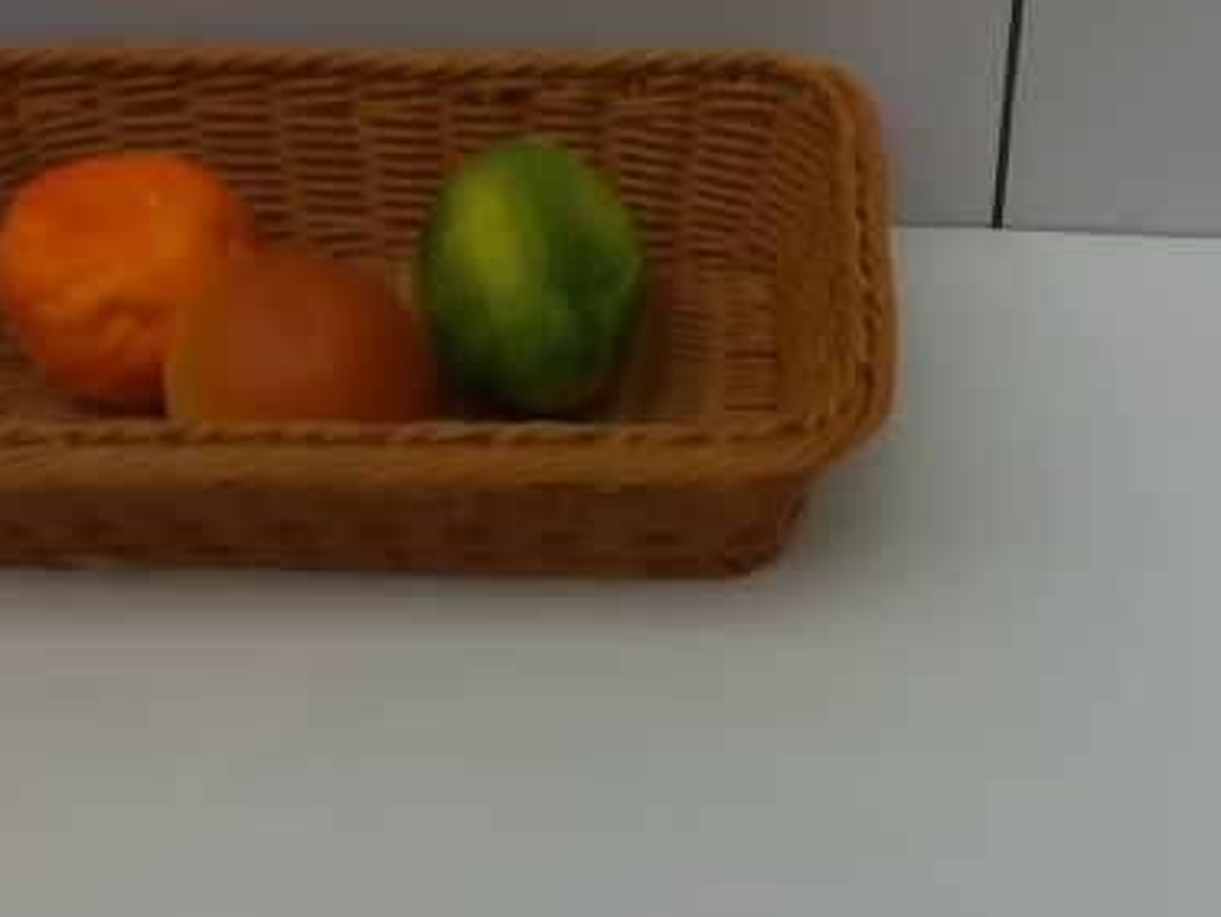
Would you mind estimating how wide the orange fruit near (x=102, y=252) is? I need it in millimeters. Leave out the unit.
55
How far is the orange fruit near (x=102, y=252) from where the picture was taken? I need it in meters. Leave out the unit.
0.527
